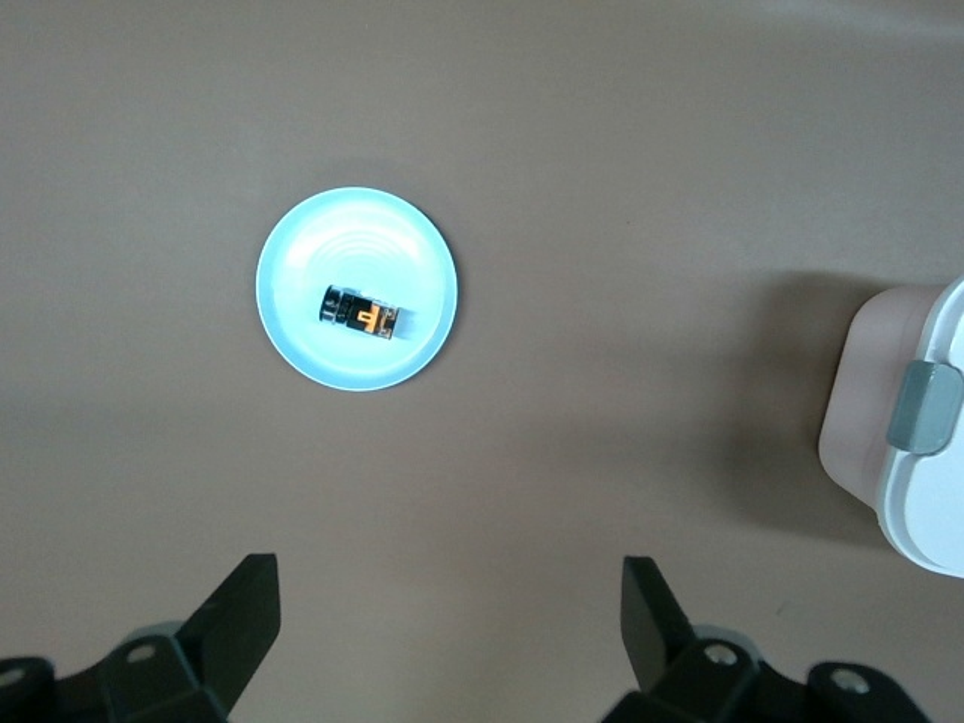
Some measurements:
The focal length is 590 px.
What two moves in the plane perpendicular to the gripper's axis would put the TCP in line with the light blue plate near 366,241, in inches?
Left 4in, up 6in

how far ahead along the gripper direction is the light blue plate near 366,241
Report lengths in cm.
About 39cm

